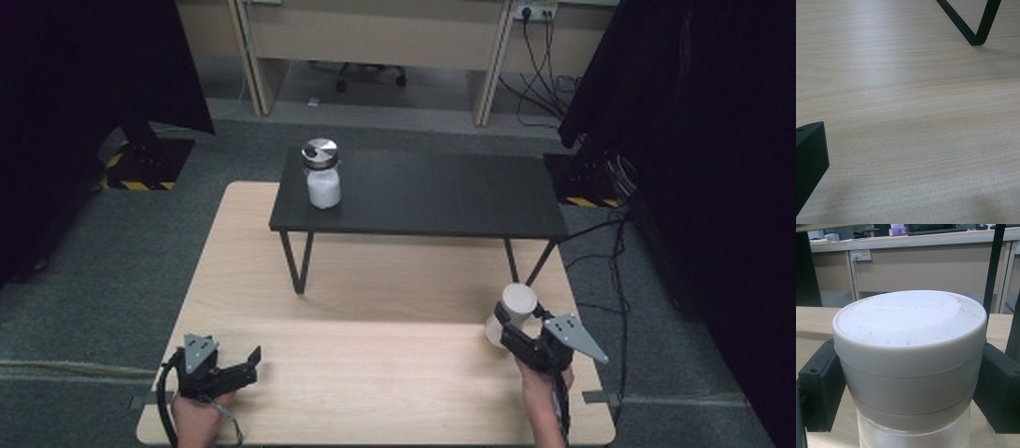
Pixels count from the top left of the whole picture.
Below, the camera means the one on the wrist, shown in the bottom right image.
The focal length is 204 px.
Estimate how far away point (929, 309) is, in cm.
8.1
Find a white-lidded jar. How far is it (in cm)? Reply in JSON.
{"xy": [910, 364], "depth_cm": 6.1}
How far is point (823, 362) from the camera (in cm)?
7.7
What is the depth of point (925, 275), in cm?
151.8
